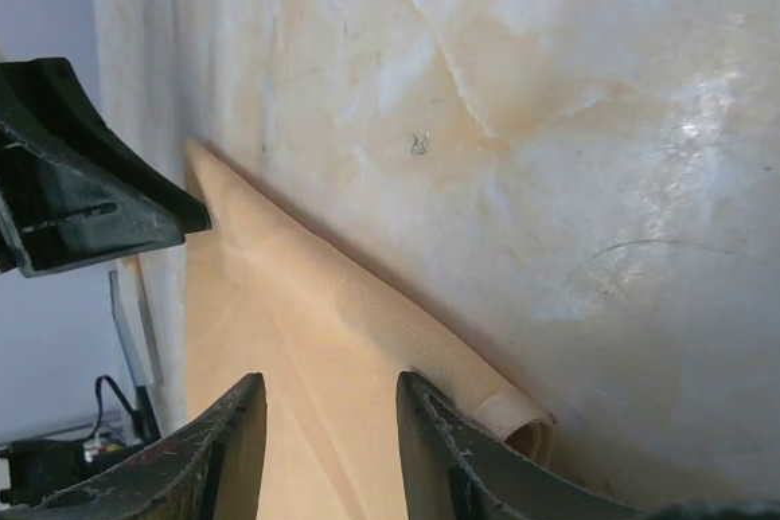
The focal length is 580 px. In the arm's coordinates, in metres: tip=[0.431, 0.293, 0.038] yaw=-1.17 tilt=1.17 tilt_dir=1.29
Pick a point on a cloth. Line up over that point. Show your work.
Cloth: pixel (295, 317)
Spot straight below the gripper: (386, 374)
Gap right in the image ≈ -0.064 m
Gap up in the image ≈ 0.000 m
Image right, in the arm's axes = (cos(yaw), sin(yaw)) = (cos(-1.17), sin(-1.17)) = (0.390, -0.921)
Image up, in the arm's axes = (-sin(yaw), cos(yaw)) = (0.921, 0.390)
Move = gap right × image right + gap up × image up = -0.064 × (0.390, -0.921) + 0.000 × (0.921, 0.390) = (-0.025, 0.059) m
Target = tip + move = (0.431, 0.293) + (-0.025, 0.059) = (0.406, 0.352) m
Length of the move = √((-0.025)² + 0.059²) = 0.064 m
Already lined up (within 0.02 m)? 0.064 ≥ 0.02, so no
